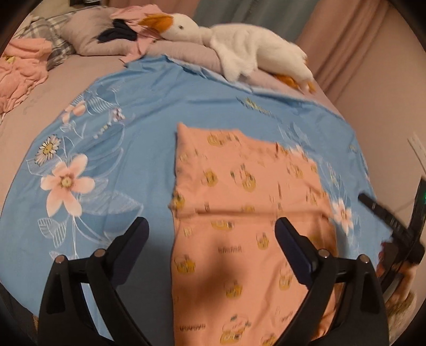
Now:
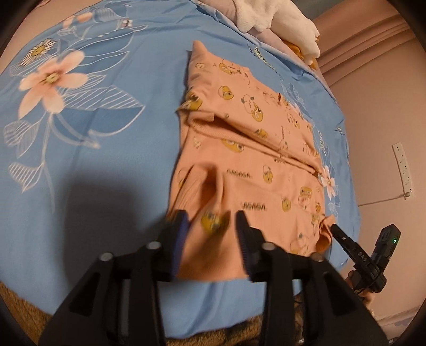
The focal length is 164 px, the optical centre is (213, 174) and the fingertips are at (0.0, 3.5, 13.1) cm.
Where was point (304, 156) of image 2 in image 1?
[306, 208]
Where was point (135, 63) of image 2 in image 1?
[129, 163]
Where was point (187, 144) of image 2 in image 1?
[179, 235]
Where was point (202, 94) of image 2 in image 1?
[186, 190]
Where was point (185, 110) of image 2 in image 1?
[174, 208]
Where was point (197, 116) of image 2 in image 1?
[183, 214]
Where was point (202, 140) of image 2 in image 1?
[192, 228]
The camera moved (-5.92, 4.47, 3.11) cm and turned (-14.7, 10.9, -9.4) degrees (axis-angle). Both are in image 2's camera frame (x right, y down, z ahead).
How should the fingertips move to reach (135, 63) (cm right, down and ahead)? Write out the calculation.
Same point in image 1: (129, 163)
Lens distortion: too large to triangulate
Depth by eye: about 15.2 cm
Right of the camera: about -9.8 cm
Down from the camera: about -13.8 cm
From the fingertips = (right, down, depth) - fingertips = (-9.8, -13.8, 15.2) - (0.0, 3.5, 13.1) = (-9.8, -17.3, 2.1) cm
Between the fingers? no
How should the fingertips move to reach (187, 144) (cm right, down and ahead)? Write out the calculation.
Same point in image 1: (179, 235)
Lens distortion: small
Without the rotation = (179, 235) rotated by (14.7, -10.9, 9.4) degrees = (141, 184)
Shift in x = 141 - 187 = -46 px
Pixels from centre = 141 - 213 = -72 px
Depth = (focal length * move right - pixels from centre * move ahead) / shift = (164 * (-5.92) - (-72) * 3.11) / (-46) = (-970.88 - (-223.92)) / (-46) = -746.96 / (-46) = 16.2 cm
Right of the camera = (x - centre x) * depth / focal length = (187 - 213) * 16.2 / 164 = -2.6 cm
Down from the camera = (y - centre y) * depth / focal length = (144 - 174) * 16.2 / 164 = -3.0 cm
From the fingertips = (right, down, depth) - fingertips = (-2.6, -3.0, 16.2) - (0.0, 3.5, 13.1) = (-2.6, -6.5, 3.1) cm
Between the fingers? no
